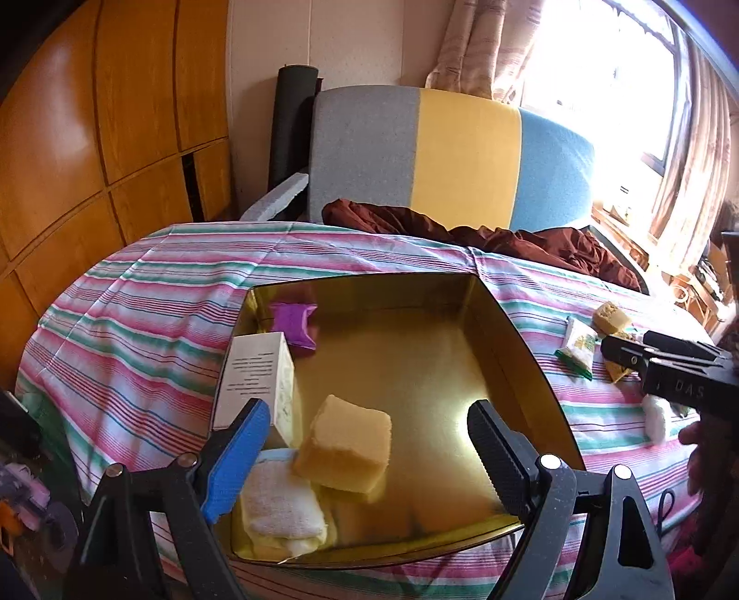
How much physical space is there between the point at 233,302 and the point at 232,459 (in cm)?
33.7

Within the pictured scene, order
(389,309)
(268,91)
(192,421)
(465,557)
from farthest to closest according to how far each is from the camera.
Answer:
1. (268,91)
2. (389,309)
3. (192,421)
4. (465,557)

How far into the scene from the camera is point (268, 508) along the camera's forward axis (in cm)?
14.4

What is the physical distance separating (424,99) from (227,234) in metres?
0.81

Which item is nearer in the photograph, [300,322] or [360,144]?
[300,322]

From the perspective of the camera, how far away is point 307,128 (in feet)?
3.00

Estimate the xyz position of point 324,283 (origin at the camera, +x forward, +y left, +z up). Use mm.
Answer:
(323, 49, 45)

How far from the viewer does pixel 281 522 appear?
0.14m

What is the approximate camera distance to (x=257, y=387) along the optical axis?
206 millimetres

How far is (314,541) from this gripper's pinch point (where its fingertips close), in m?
0.11

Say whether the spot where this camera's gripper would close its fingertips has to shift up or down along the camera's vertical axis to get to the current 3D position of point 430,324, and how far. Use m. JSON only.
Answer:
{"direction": "up", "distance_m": 0.033}

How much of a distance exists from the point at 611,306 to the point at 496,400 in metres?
0.33

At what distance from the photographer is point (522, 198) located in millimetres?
866

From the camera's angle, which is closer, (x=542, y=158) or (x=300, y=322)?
(x=300, y=322)

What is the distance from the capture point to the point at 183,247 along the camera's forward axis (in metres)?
0.50

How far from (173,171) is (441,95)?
3.365 ft

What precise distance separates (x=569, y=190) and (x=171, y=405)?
1298mm

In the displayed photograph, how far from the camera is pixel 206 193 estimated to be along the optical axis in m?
0.98

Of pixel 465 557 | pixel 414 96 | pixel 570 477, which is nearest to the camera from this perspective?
pixel 570 477

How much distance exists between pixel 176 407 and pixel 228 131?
1385mm

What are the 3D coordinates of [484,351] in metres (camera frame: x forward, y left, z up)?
(0.310, -0.136, -0.034)

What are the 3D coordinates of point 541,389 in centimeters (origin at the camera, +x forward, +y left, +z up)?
(22.1, -15.9, -6.1)

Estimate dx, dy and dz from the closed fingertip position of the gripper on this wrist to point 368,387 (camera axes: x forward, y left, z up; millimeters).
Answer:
(145, -1, -29)

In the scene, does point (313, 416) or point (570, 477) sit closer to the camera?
point (570, 477)

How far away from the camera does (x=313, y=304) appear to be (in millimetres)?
338

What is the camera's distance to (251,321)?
1.000 ft

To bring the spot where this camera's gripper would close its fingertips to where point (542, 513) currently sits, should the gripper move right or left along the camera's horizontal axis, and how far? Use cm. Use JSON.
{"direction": "right", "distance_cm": 4.3}
